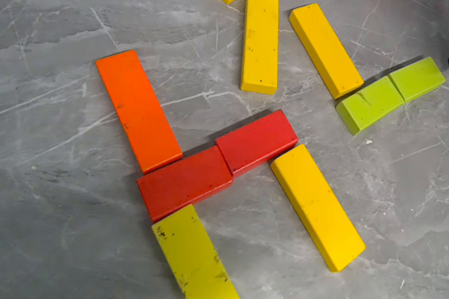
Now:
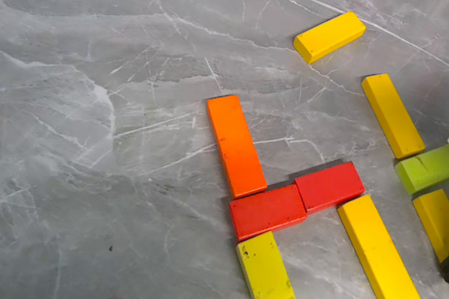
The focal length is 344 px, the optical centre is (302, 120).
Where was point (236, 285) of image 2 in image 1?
[157, 270]
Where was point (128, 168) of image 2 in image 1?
[2, 158]
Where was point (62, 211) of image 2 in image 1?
out of view
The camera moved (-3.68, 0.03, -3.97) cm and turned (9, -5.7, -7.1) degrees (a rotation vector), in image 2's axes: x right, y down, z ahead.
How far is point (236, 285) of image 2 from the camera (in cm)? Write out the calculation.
Same point in image 1: (157, 270)
Lens distortion: small, but non-square pixels can throw off triangulation
Estimated depth ≈ 26.1 cm
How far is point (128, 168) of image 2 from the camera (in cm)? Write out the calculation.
Same point in image 1: (2, 158)
Lens distortion: small
Corrected for the turn = (2, 158) rotated by (-9, 5.7, 7.1) degrees = (47, 175)
Disparity in x = 47 - 128 = -81 px
Pixels from centre = 47 - 302 = -255 px
Depth = (focal length × move right - pixels from centre × move ahead) / disparity = (344 × (-3.68) - (-255) × (-3.97)) / (-81) = (-1265.92 - 1012.35) / (-81) = -2278.27 / (-81) = 28.1 cm
